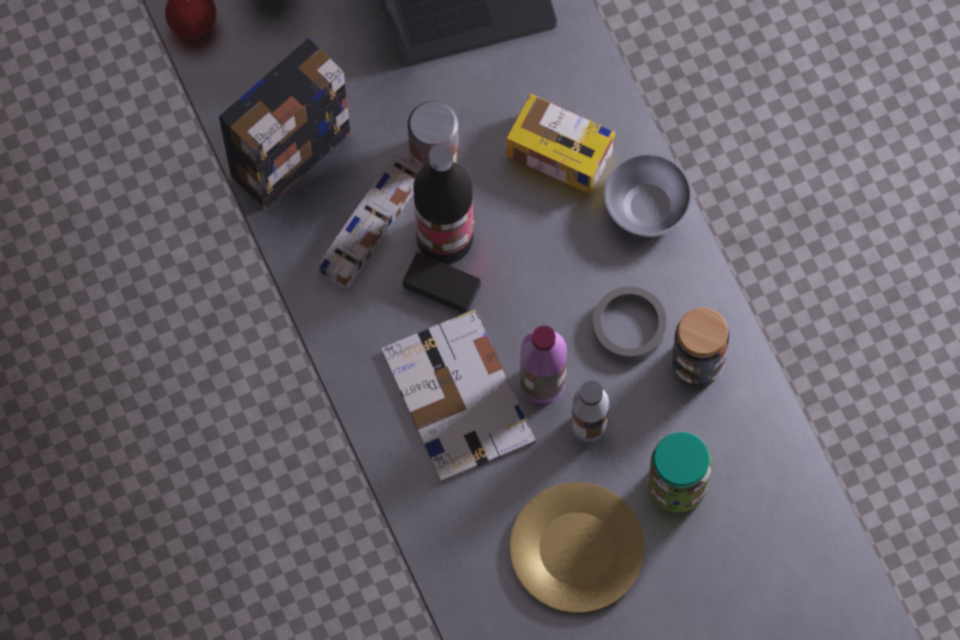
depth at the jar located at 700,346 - 4.61 meters
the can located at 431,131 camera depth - 4.71 meters
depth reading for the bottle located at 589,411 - 4.59 meters
